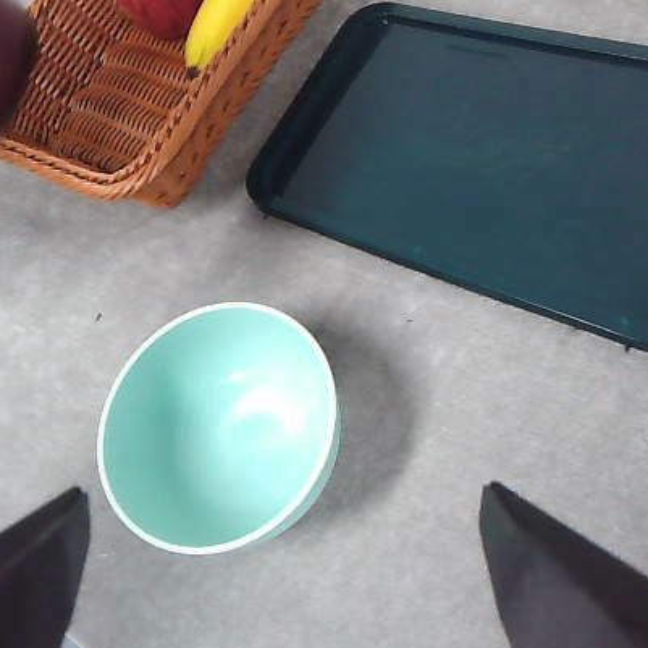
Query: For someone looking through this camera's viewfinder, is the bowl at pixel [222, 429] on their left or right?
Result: Left.
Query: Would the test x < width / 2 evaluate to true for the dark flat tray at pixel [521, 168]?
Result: No.
